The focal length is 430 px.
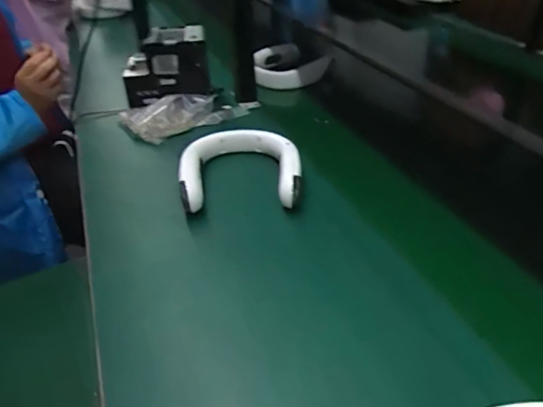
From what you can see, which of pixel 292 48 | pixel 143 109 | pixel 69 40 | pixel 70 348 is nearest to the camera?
pixel 143 109

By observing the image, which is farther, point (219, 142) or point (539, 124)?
point (539, 124)

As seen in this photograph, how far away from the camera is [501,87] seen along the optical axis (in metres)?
1.554

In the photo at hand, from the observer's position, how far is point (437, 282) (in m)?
0.967

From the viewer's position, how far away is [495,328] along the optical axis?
975mm

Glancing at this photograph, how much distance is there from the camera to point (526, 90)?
143.4 cm

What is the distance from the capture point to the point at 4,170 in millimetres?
938

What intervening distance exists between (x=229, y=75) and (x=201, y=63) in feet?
0.502

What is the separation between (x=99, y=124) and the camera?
2.957ft

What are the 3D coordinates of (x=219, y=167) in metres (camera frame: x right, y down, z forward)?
(-0.095, -0.066, 0.788)

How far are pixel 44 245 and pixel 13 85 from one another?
1.257 feet

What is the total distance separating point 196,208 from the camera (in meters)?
0.654

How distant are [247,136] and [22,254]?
0.696 metres

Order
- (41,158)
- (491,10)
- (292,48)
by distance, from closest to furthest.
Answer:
(41,158) < (292,48) < (491,10)

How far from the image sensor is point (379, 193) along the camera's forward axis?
0.930 meters

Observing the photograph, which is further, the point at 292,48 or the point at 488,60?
the point at 488,60

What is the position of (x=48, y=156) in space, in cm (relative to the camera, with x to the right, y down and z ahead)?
(-54.7, -11.5, 106.5)

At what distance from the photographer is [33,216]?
100.9 centimetres

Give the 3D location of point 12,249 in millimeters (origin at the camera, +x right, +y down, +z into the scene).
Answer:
(-634, 113, 1062)

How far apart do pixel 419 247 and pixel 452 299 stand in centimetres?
15.4

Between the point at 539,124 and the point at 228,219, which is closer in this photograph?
the point at 228,219

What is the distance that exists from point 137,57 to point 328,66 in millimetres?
486

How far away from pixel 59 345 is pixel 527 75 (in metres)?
1.558
